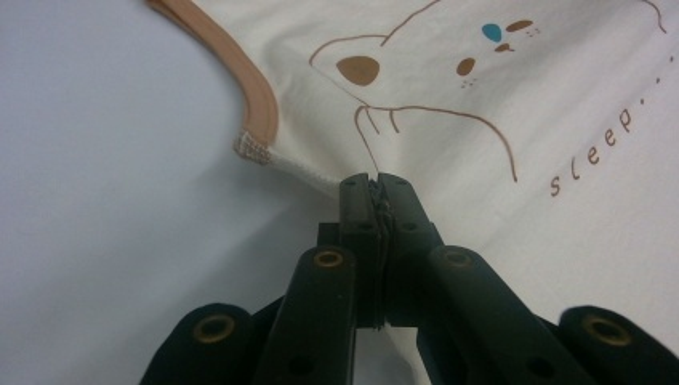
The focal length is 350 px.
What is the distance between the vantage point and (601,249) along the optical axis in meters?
0.15

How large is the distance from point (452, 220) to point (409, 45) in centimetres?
10.3

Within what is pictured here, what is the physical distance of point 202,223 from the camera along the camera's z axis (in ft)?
0.46

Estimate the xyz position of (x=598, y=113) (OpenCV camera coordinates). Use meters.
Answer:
(0.130, -0.040, 0.173)

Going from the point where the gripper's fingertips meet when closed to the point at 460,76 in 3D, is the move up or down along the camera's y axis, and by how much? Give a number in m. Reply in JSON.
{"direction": "up", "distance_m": 0.062}

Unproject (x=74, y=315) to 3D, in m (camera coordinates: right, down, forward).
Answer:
(-0.096, 0.044, 0.124)

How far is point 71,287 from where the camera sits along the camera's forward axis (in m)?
0.13

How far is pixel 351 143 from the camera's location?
0.499 ft

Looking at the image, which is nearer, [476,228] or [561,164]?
[476,228]

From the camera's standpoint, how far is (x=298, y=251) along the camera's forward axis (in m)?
0.14

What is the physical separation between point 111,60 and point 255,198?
10.6 cm

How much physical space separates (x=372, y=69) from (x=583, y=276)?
0.13 meters

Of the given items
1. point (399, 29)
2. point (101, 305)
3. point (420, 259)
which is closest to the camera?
point (420, 259)

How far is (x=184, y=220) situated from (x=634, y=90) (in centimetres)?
23.2

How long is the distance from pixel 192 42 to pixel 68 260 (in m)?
0.12

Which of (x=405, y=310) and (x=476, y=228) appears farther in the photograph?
(x=476, y=228)

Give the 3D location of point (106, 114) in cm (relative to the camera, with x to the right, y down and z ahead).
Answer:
(-10.7, -3.6, 15.8)

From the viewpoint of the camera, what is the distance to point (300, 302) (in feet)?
0.20

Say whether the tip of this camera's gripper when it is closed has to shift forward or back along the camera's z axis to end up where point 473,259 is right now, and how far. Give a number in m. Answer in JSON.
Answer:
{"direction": "back", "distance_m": 0.039}

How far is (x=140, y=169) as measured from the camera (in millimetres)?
149

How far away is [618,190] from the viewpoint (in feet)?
0.52

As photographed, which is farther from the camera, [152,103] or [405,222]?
[152,103]

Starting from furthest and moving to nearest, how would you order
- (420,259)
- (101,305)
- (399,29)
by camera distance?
(399,29)
(101,305)
(420,259)

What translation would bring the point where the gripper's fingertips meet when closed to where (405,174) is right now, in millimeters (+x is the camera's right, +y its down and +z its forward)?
(19, -10, 38)

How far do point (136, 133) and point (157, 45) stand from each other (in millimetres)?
53

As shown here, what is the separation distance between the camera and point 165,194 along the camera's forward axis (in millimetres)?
145

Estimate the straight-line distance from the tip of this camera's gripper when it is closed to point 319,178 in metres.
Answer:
0.03
